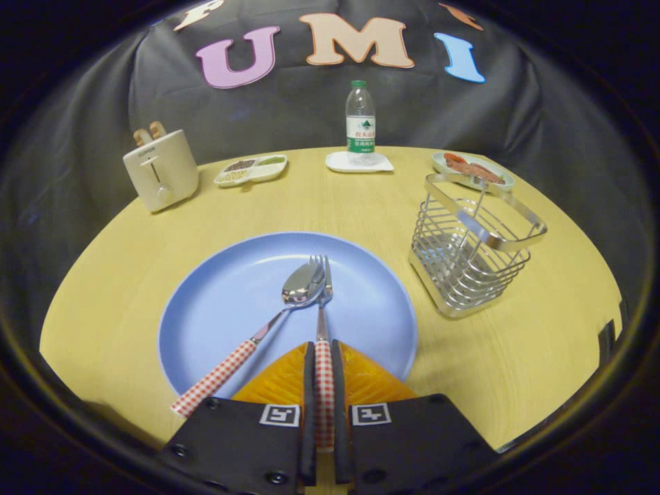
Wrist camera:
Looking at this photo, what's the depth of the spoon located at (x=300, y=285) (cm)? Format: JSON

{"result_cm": 19.3}

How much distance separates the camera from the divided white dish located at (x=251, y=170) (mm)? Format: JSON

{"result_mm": 440}

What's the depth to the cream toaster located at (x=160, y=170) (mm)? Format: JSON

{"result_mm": 311}

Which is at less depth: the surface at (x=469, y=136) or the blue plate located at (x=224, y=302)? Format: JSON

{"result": "blue plate located at (x=224, y=302)"}

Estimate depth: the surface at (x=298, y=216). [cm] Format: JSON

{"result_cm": 31.2}

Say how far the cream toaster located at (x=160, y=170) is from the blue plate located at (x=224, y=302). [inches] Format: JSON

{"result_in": 13.4}

